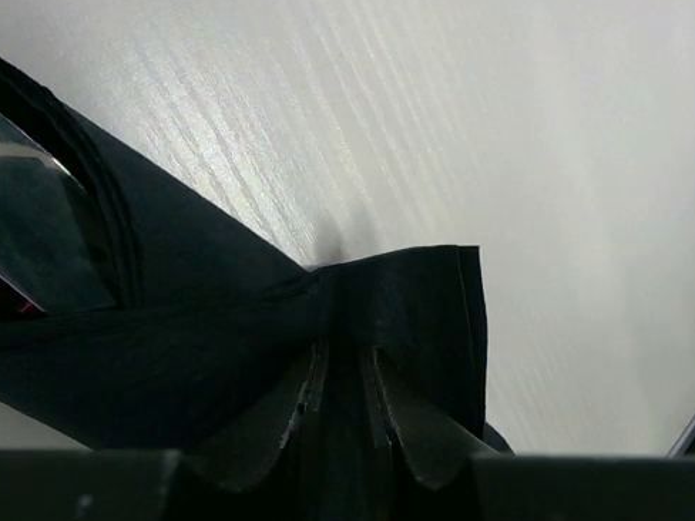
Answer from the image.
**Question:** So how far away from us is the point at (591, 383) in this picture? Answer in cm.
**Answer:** 24.1 centimetres

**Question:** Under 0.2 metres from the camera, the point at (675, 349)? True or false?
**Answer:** false

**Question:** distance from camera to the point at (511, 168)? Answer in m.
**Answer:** 0.193 metres

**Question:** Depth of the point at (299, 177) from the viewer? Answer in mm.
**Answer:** 147 millimetres

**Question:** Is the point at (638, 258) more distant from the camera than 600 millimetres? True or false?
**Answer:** false

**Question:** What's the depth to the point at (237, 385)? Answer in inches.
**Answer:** 5.2 inches

